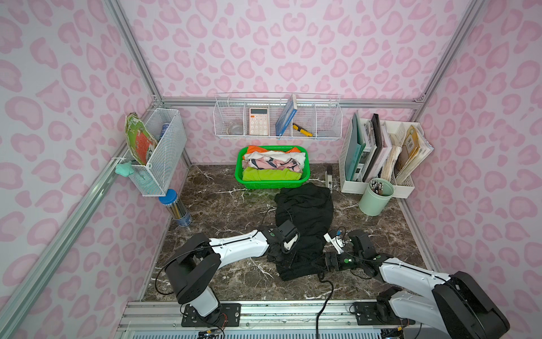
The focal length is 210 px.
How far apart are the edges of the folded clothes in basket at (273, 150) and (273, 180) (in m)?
0.186
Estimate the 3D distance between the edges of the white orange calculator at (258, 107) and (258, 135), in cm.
12.8
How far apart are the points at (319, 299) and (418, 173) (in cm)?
75.9
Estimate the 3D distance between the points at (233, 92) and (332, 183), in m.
0.663
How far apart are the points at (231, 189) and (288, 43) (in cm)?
71.6
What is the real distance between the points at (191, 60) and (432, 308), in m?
1.124
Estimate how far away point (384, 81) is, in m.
0.918
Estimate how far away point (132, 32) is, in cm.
75.9
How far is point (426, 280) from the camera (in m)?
0.490
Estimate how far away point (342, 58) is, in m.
0.856
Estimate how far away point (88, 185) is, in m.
0.629
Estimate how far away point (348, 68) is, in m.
0.886
